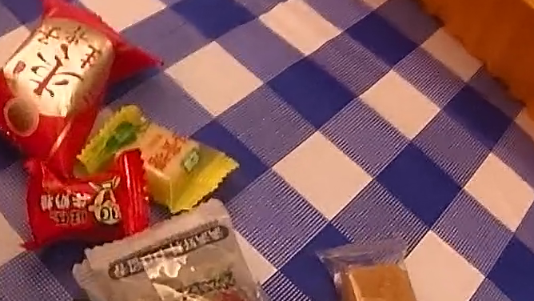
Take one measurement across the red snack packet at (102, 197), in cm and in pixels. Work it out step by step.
Actual span ≈ 3.7 cm
Opposite edges: (26, 206), (146, 192)
Span in pixels = √((146 - 26)² + (206 - 192)²) = 121 px
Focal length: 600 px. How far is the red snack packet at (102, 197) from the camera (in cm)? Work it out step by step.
Distance from the camera = focal length × actual span / span in pixels = 600 × 3.7 / 121 = 18.3 cm
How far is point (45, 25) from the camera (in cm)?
19.1
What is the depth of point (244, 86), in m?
0.232
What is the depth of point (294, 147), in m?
0.219
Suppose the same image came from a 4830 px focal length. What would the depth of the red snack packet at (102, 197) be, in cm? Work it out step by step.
Distance from the camera = focal length × actual span / span in pixels = 4830 × 3.7 / 121 = 147.7 cm
